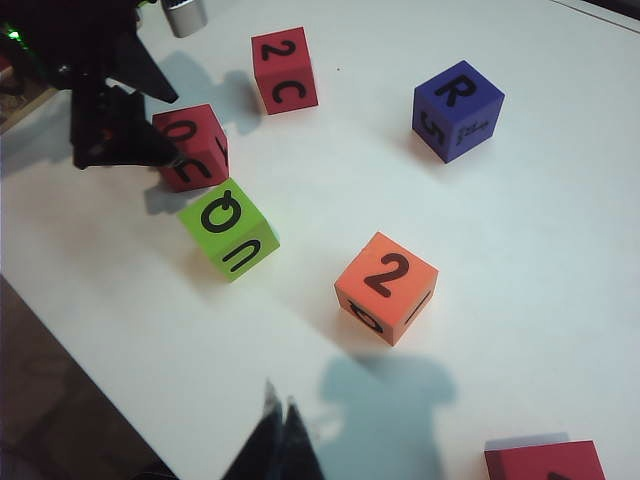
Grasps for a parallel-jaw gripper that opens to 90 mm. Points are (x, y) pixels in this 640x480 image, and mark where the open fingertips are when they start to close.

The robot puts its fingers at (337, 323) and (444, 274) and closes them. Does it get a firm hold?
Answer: Yes

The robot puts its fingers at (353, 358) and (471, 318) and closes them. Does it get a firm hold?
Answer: No

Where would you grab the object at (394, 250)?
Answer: [[362, 345], [408, 245]]

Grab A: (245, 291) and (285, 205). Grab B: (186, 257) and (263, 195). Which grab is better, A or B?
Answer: B

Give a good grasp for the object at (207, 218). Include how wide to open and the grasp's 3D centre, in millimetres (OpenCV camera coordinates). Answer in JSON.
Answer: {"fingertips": [[194, 261], [269, 207]], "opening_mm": 74, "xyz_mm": [-76, -3, 370]}

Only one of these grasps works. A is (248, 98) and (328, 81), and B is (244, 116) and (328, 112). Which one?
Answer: A

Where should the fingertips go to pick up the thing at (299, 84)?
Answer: [[250, 83], [323, 68]]

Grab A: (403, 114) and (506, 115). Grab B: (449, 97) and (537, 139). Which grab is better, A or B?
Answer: A

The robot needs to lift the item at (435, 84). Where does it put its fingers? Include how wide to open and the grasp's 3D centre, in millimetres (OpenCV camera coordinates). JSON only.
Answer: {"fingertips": [[406, 128], [503, 107]], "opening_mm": 83, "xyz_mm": [111, -104, 393]}

